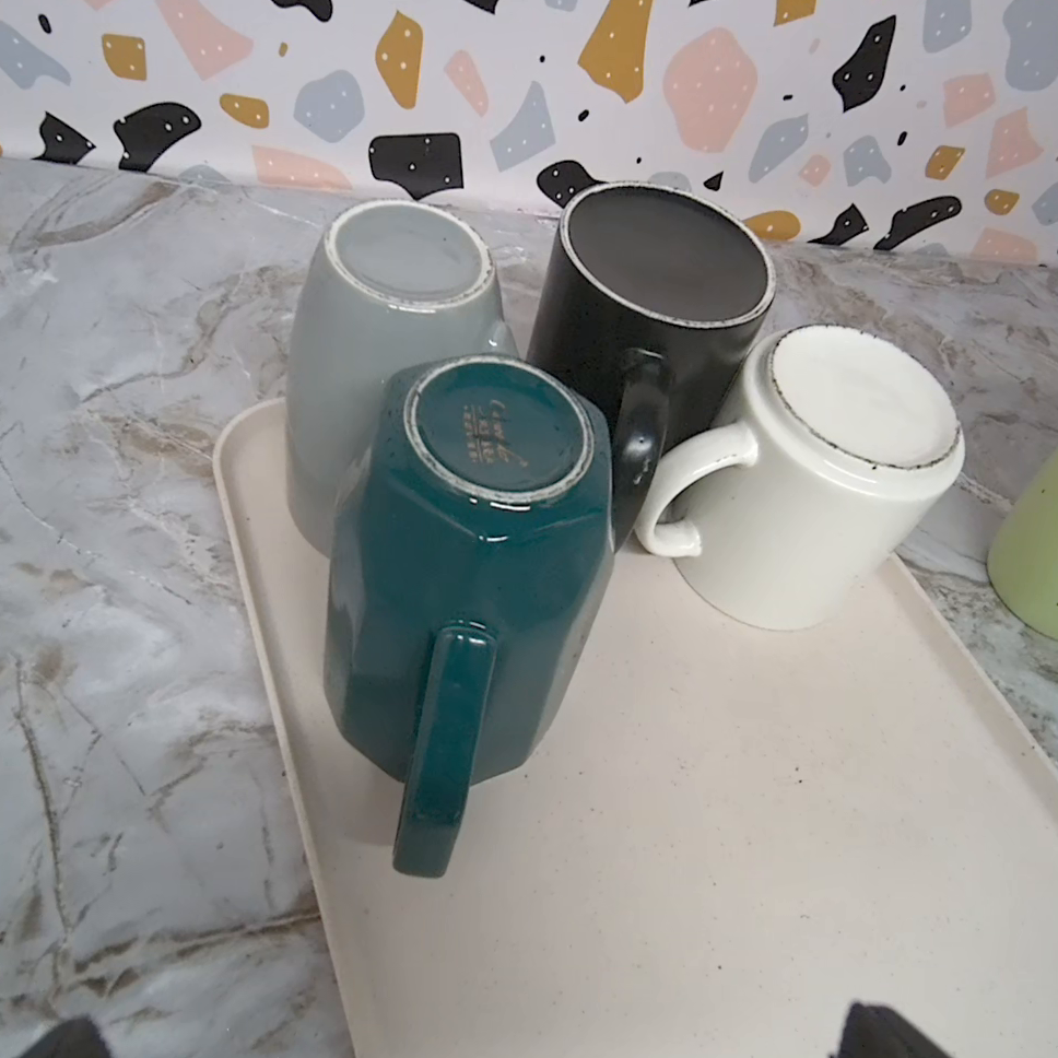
Which of the dark teal mug @ (474, 496) and the black mug @ (657, 278) is at the greater distance from the camera?
Answer:
black mug
will need to grip the dark teal mug @ (474, 496), how wide is it
(Unit: m) Number only.
Answer:
0.071
From end to end, how long is the dark teal mug @ (474, 496), in m? Number only.
Answer:
0.121
